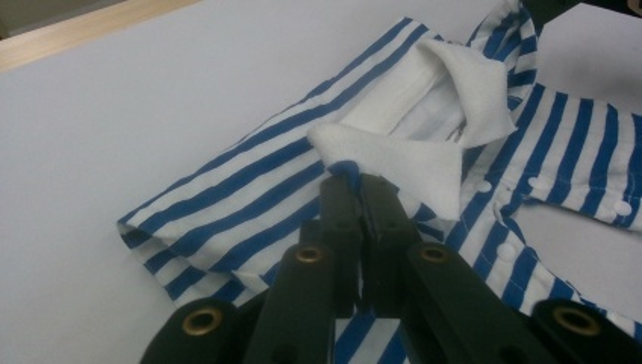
Check which of the point at (504, 114) and the point at (379, 257) is farther from the camera.
The point at (504, 114).
The point at (302, 116) is less than 400 mm from camera, true? Yes or no?
Yes.
Depth check: which is nearer the camera, the point at (367, 128) or the point at (332, 210)?
The point at (332, 210).
Between the point at (170, 112) and the point at (338, 244), which is nearer the lens?
The point at (338, 244).
The point at (302, 116) and the point at (504, 114): distance?
126 mm.
distance the point at (379, 257) and the point at (338, 244)
10 mm.
